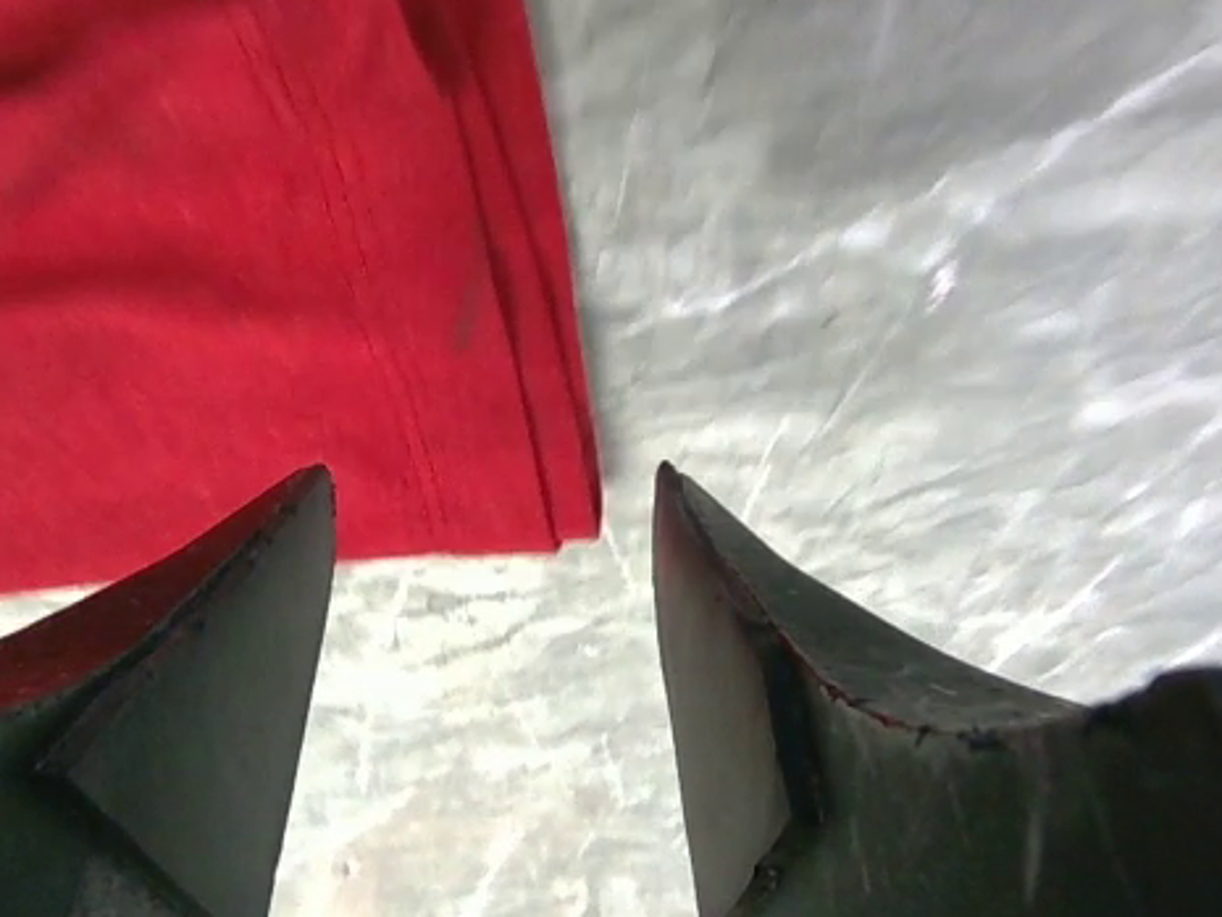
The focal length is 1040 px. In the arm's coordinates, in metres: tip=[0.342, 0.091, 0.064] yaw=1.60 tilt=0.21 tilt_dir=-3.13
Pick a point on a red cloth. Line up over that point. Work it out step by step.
Red cloth: at (111, 174)
Spot straight below the gripper: (498, 289)
Offset right in the image ≈ -0.065 m
Offset up in the image ≈ 0.025 m
Image right, in the arm's axes = (cos(yaw), sin(yaw)) = (cos(1.60), sin(1.60)) = (-0.029, 1.000)
Image up, in the arm's axes = (-sin(yaw), cos(yaw)) = (-1.000, -0.029)
Move = offset right × image right + offset up × image up = -0.065 × (-0.029, 1.000) + 0.025 × (-1.000, -0.029) = (-0.023, -0.066) m
New position = tip + move = (0.342, 0.091) + (-0.023, -0.066) = (0.319, 0.025) m
Length of the move = √((-0.023)² + (-0.066)²) = 0.070 m
Lined up to begin with (within 0.02 m)? 0.070 ≥ 0.02, so no
